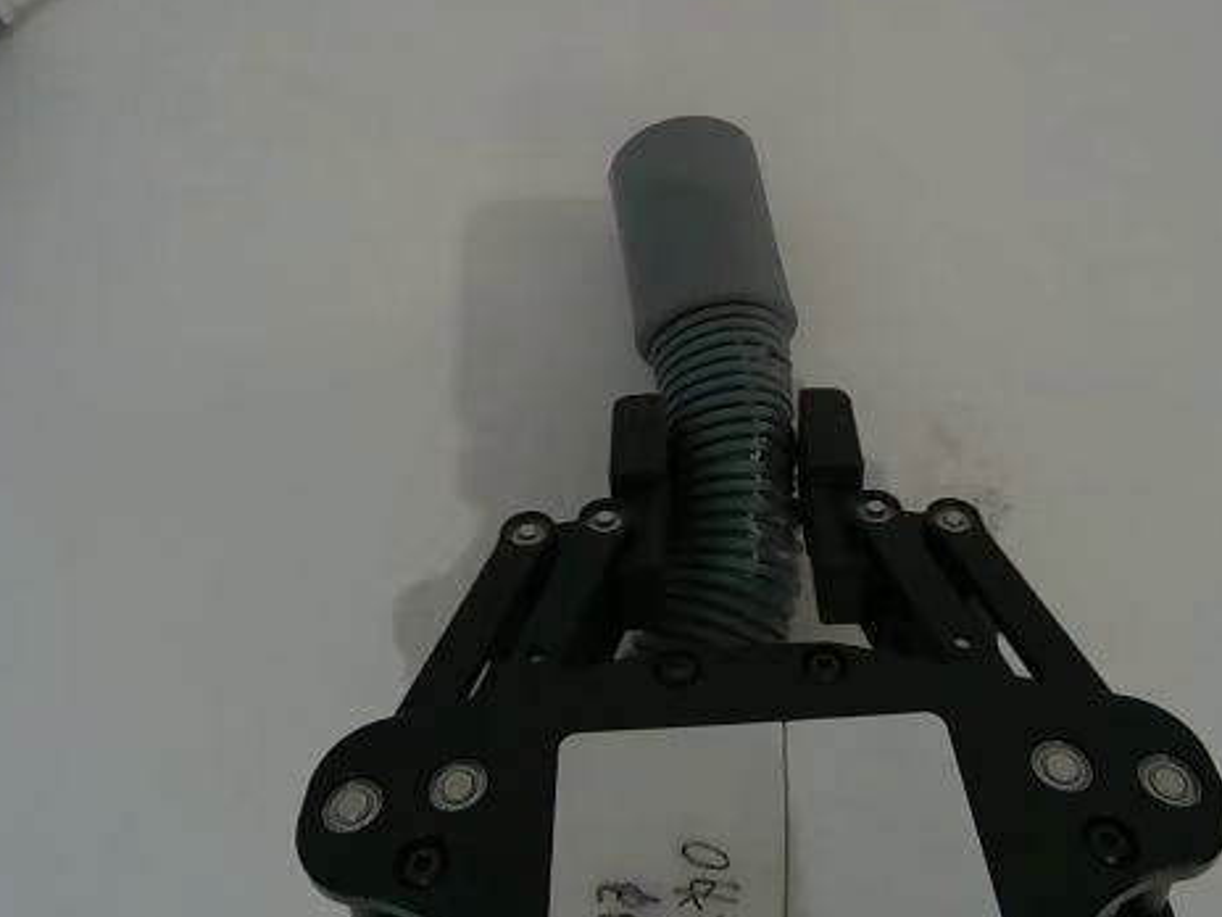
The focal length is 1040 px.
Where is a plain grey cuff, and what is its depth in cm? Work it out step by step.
Pixel: (691, 222)
Edges: (620, 243), (770, 214)
Span in the image = √((770 − 620)² + (243 − 214)²) = 153 px
True span ≈ 2.7 cm
Distance from the camera = focal length × true span ÷ span in the image = 1040 × 2.7 ÷ 153 = 18.4 cm
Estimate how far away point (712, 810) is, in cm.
10.1
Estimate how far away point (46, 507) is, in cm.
17.7
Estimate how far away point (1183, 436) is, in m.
0.177
